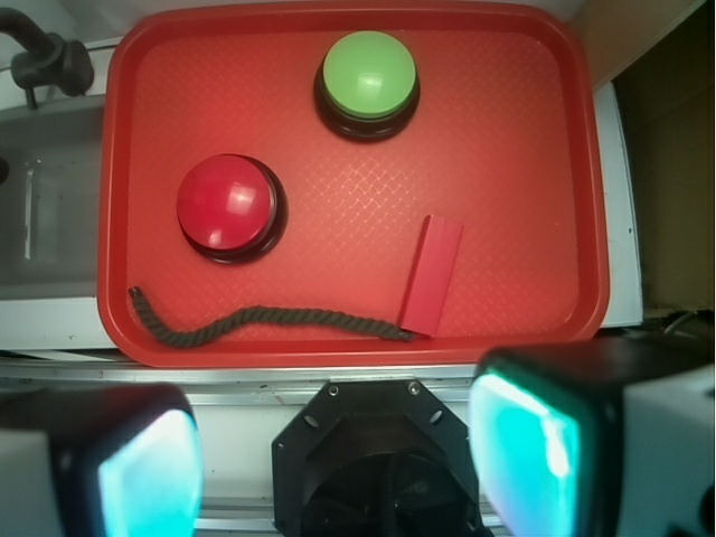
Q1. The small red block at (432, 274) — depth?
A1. about 29.2 cm

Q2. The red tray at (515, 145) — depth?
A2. about 31.1 cm

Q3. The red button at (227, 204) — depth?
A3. about 26.8 cm

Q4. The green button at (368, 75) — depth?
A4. about 27.9 cm

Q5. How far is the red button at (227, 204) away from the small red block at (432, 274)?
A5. about 16.5 cm

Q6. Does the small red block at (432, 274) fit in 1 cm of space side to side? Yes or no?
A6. no

